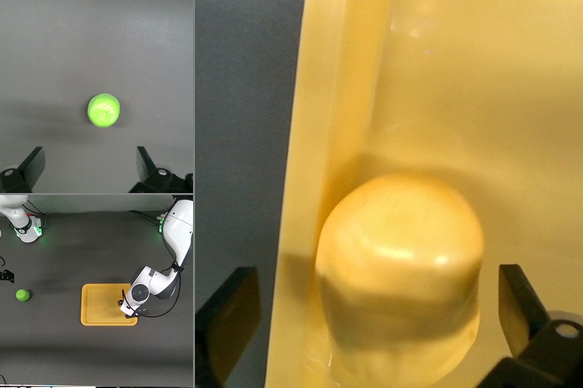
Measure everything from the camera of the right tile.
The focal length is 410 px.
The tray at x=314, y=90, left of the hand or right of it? left
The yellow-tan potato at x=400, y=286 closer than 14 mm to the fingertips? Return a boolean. False
